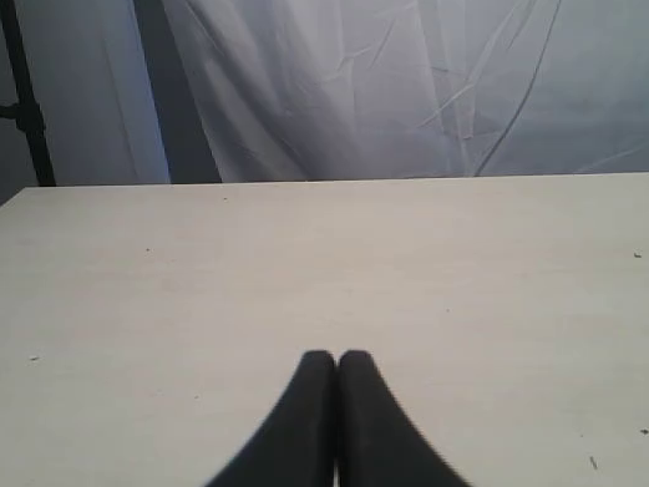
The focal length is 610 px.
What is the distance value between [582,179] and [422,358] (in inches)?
13.84

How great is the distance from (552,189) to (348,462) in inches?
24.11

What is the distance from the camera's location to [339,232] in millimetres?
591

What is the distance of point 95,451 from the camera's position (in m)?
0.367

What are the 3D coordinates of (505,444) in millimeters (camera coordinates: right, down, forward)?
(103, 114, 353)

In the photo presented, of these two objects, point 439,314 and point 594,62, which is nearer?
point 439,314

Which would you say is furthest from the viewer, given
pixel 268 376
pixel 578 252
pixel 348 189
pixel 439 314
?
pixel 348 189

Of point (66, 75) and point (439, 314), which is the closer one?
point (439, 314)

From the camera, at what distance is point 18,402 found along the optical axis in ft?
1.337

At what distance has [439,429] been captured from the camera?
14.37 inches

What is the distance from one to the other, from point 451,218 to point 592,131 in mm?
326

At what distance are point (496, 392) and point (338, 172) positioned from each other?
53.9 centimetres

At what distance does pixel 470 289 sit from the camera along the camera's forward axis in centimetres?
49.0

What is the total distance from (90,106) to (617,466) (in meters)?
0.848

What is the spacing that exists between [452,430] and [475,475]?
33 millimetres

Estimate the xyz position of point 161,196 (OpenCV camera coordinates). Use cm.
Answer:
(-18.3, -5.3, 69.0)

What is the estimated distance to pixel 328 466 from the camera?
8.2 cm

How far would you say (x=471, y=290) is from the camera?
0.488 metres

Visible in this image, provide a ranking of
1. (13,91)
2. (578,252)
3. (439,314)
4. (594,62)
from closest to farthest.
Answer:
(439,314)
(578,252)
(594,62)
(13,91)

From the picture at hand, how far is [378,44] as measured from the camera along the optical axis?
0.777m

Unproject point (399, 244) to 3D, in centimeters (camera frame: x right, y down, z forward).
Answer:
(6.9, 0.1, 56.2)

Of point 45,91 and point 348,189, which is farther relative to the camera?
point 45,91

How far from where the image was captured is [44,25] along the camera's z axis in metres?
0.851
